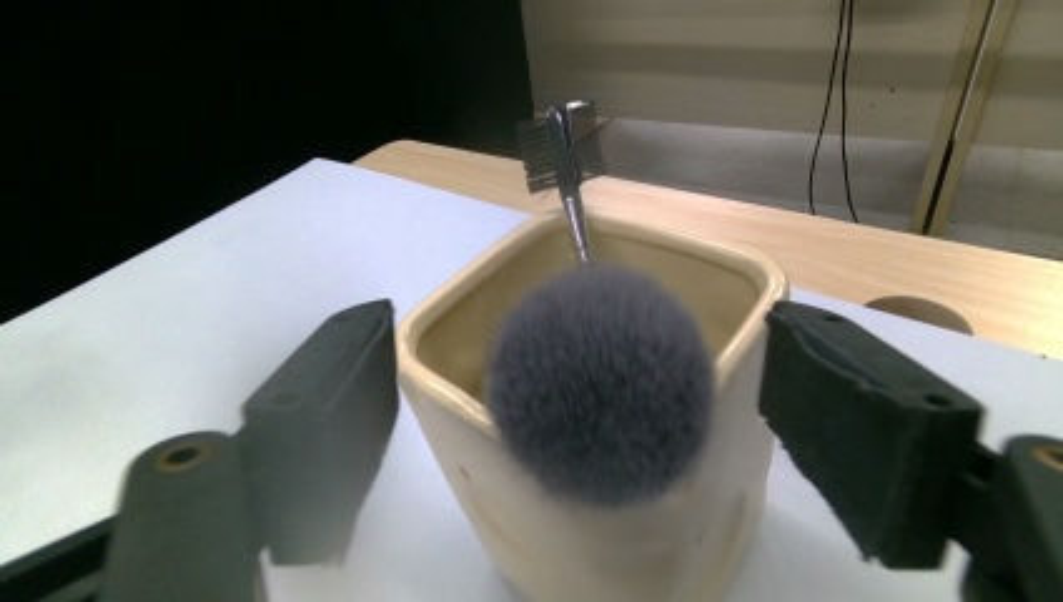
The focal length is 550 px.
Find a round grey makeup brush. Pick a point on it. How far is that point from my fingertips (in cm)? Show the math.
Where the fingertips would meet: pixel (573, 331), depth ~ 11.2 cm
Round grey makeup brush: pixel (602, 382), depth ~ 6.7 cm
Forward = object depth - fingertip depth = 6.7 - 11.2 = -4.5 cm
Right of the fingertips ~ 0.0 cm
Down from the fingertips ~ 0.4 cm
Distance = sqrt(forward**2 + right**2 + down**2) = sqrt((-4.5)**2 + 0.0**2 + 0.4**2) = 4.5 cm
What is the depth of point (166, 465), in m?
0.060
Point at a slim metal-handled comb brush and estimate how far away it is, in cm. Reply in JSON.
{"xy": [567, 161], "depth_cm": 16.8}
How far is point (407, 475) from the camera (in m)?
0.239
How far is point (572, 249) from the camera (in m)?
0.172
